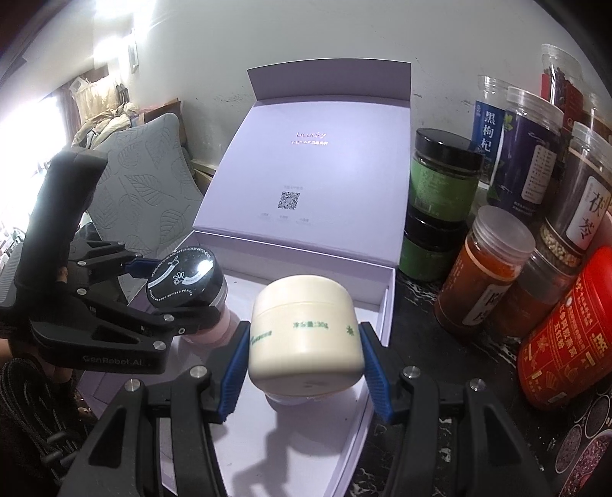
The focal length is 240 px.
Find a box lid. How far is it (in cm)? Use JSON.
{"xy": [315, 166], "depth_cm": 23.0}
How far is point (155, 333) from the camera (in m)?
0.118
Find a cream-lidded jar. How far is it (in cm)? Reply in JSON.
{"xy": [305, 351], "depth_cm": 8.0}
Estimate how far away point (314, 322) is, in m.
0.088
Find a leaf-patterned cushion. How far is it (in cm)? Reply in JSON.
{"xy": [147, 199], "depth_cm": 64.3}
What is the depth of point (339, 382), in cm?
9.0
